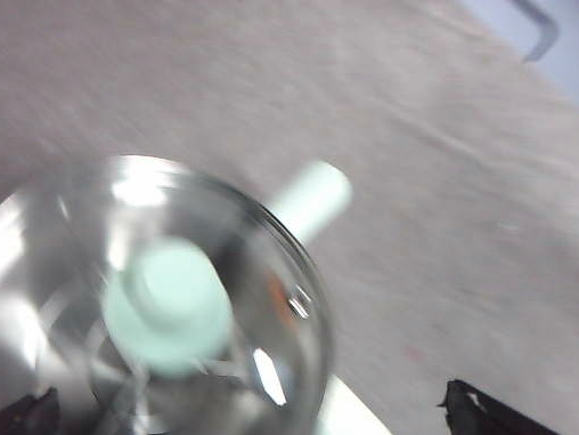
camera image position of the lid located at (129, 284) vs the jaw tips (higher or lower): higher
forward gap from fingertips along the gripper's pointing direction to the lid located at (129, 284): 6.9 cm
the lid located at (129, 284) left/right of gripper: left
